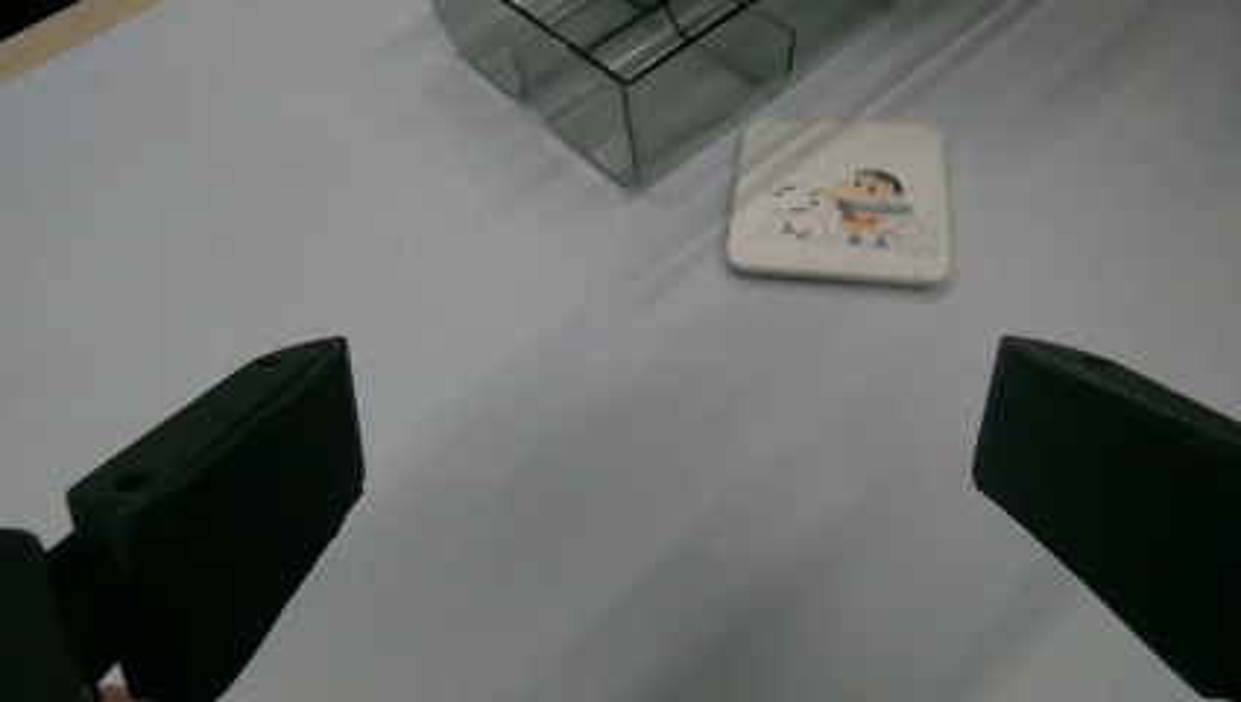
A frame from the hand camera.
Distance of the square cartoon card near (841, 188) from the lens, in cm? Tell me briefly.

Looking through the camera, the square cartoon card near (841, 188) is about 18.0cm away.

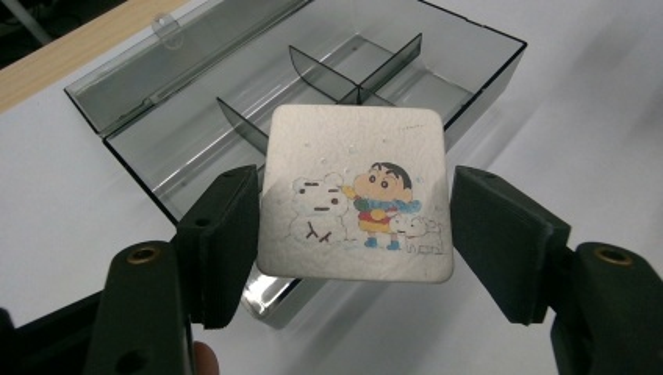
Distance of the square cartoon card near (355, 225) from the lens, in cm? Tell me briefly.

Looking through the camera, the square cartoon card near (355, 225) is about 9.1cm away.

